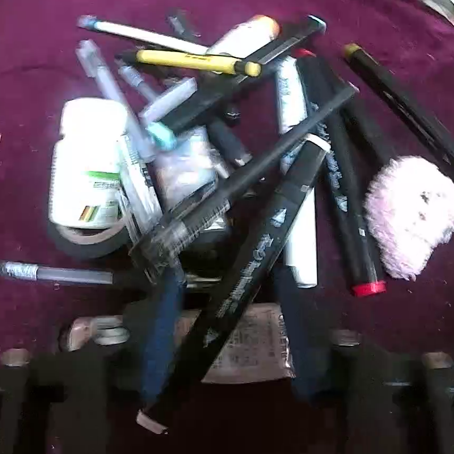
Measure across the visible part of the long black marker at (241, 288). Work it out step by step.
Real span ≈ 1.5 cm
Edges: (223, 277), (254, 296)
Span in pixels = sqrt((254 - 223)^2 + (296 - 277)^2) = 36 px
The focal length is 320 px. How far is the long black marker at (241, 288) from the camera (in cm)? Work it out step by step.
Distance = focal length * real span / span in pixels = 320 * 1.5 / 36 = 13.3 cm
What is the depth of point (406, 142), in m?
0.186
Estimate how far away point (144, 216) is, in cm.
14.6
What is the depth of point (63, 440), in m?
0.044
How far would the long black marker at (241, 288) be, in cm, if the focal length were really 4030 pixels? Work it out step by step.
Distance = focal length * real span / span in pixels = 4030 * 1.5 / 36 = 167.9 cm
